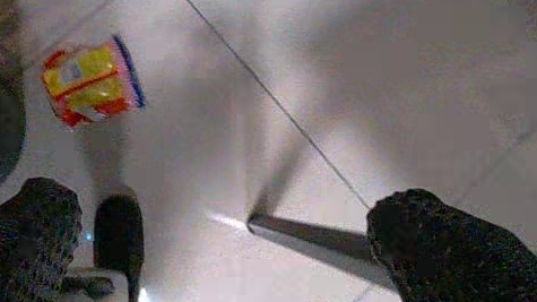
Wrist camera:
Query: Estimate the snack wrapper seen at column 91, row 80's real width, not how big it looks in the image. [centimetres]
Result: Something like 11.8 cm.
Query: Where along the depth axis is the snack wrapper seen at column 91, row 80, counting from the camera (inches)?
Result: It's roughly 23.4 in from the lens.
